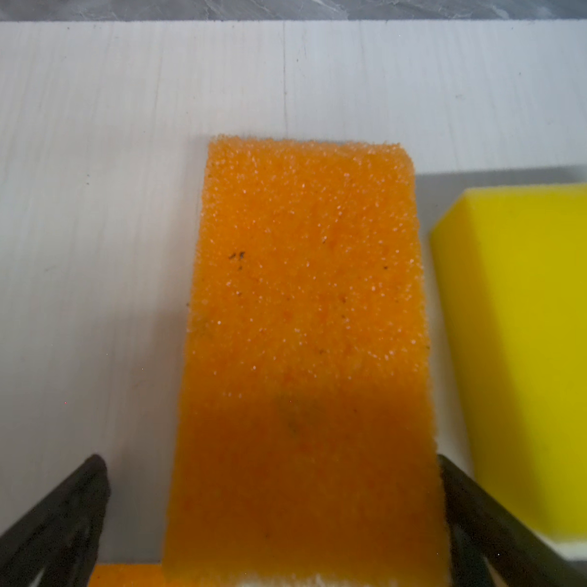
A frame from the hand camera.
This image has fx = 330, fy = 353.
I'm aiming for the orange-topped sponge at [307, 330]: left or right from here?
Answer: For the orange-topped sponge at [307, 330], it's right.
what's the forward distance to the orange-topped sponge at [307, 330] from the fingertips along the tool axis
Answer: Still 1.5 cm.
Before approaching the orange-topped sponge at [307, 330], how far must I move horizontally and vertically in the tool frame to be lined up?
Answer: Go 1.2 cm right and 3.7 cm up.
